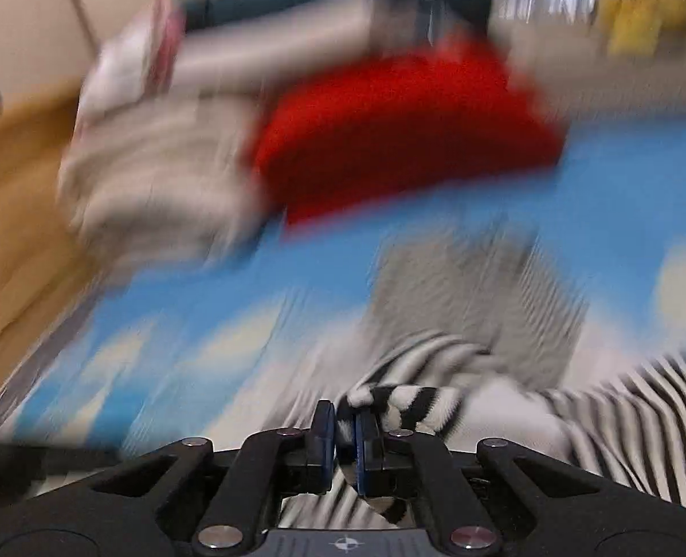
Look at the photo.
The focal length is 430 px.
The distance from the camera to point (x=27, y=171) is 0.93m.
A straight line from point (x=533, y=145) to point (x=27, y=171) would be 1.23m long.
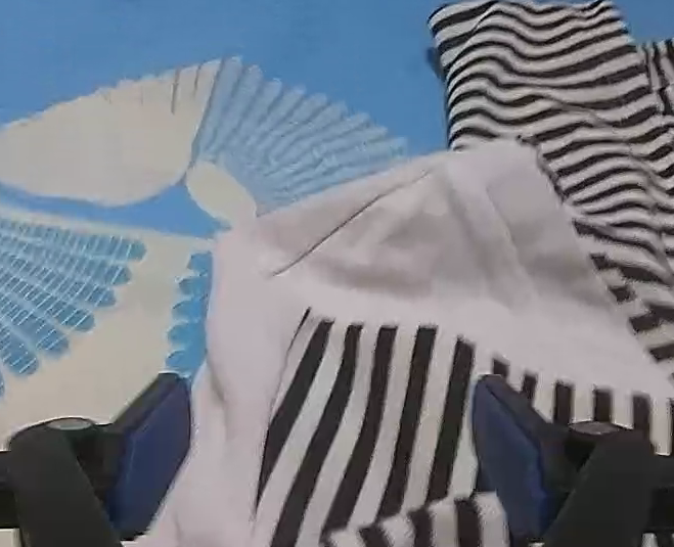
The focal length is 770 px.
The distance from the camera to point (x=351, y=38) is 0.51m.
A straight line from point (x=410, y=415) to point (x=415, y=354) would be 0.03m long.
